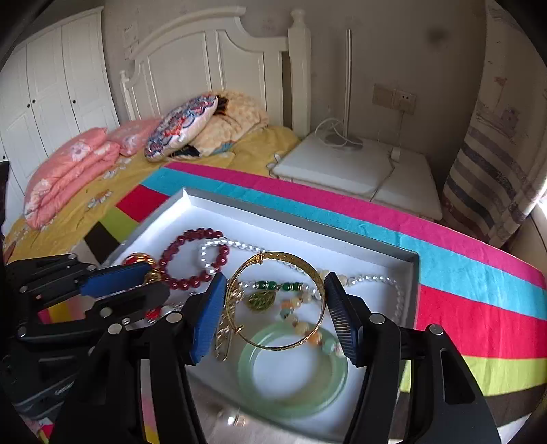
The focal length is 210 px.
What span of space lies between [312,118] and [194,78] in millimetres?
693

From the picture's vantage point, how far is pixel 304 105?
0.770 metres

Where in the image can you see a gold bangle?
(239, 273)

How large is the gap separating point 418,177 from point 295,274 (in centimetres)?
61.6

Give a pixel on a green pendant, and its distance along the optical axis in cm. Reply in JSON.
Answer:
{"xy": [261, 299], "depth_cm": 17.3}

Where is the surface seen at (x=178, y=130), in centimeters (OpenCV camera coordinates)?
(-33.4, -33.3, 62.6)

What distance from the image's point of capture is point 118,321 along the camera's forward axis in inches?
3.31

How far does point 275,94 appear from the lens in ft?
2.630

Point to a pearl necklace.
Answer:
[243, 246]

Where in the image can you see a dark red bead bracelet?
(191, 259)

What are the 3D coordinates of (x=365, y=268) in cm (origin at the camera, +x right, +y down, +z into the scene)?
(8.8, 4.2, 19.0)

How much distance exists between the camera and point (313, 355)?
0.139 m

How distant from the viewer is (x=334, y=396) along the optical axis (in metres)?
0.102

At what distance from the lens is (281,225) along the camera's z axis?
0.222 metres

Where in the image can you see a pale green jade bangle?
[293,402]

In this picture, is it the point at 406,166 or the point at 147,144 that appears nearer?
the point at 406,166

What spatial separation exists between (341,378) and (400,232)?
0.609ft

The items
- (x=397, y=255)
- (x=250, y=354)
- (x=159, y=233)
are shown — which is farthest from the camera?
(x=159, y=233)

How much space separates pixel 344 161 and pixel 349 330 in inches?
25.39

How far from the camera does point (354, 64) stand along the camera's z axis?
59.6 centimetres

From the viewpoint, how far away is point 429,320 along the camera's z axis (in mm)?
145
